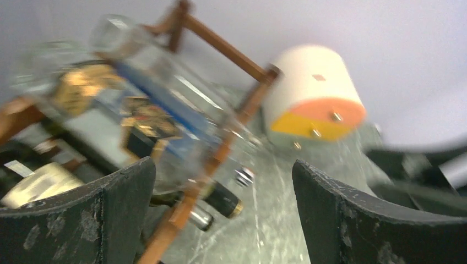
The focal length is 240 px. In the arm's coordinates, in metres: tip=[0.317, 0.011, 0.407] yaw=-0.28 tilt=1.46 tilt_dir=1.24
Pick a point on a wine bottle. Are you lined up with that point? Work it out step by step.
Wine bottle: at (34, 178)
Spot straight below the gripper: (175, 211)
Error right in the picture ~ -0.153 m
Error up in the picture ~ 0.034 m
Picture right, in the arm's axes = (cos(yaw), sin(yaw)) = (cos(-0.28), sin(-0.28)) = (0.961, -0.276)
Picture up, in the arm's axes = (-sin(yaw), cos(yaw)) = (0.276, 0.961)
Move = error right * picture right + error up * picture up = -0.153 * (0.961, -0.276) + 0.034 * (0.276, 0.961) = (-0.138, 0.075) m
New position = tip + move = (0.317, 0.011) + (-0.138, 0.075) = (0.179, 0.086) m
Length of the move = sqrt((-0.138)**2 + 0.075**2) = 0.157 m
Lined up (within 0.02 m)? 0.157 >= 0.02, so no
